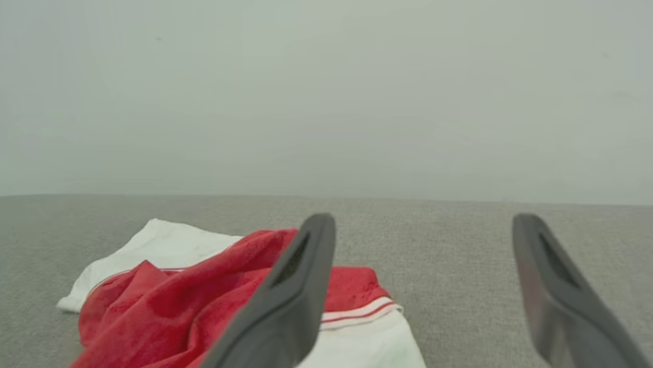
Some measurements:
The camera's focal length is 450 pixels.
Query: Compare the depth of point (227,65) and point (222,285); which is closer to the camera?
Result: point (222,285)
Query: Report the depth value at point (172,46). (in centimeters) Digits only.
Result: 71.8
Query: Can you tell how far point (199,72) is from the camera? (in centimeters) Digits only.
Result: 72.0
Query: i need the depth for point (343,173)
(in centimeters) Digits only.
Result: 70.4
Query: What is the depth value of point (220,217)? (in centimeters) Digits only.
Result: 48.7
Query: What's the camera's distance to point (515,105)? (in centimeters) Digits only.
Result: 57.4
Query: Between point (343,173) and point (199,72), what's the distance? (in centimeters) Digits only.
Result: 25.9
